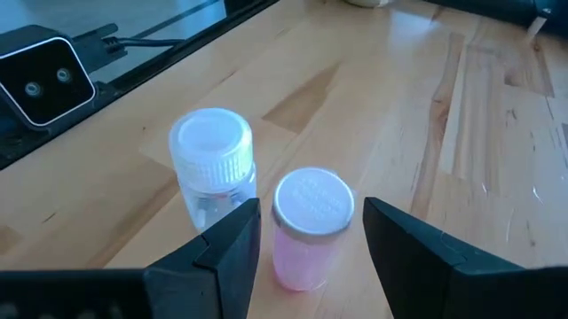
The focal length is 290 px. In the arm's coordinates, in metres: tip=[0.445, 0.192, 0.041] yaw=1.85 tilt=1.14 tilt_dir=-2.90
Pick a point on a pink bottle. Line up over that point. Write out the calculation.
Pink bottle: at (310, 229)
Going straight down, the gripper lands at: (317, 208)
Error right in the image: about -0.005 m
Error up in the image: about -0.017 m
Image right, in the arm's axes = (cos(yaw), sin(yaw)) = (cos(1.85), sin(1.85)) = (-0.276, 0.961)
Image up, in the arm's axes = (-sin(yaw), cos(yaw)) = (-0.961, -0.276)
Move = error right * image right + error up * image up = -0.005 * (-0.276, 0.961) + (-0.017) * (-0.961, -0.276) = (0.018, 0.000) m
Goal = tip + move = (0.445, 0.192) + (0.018, 0.000) = (0.463, 0.192) m
Length of the move = sqrt(0.018^2 + 0.000^2) = 0.018 m
Lined up before moving (within 0.02 m)? 0.018 < 0.02, so yes
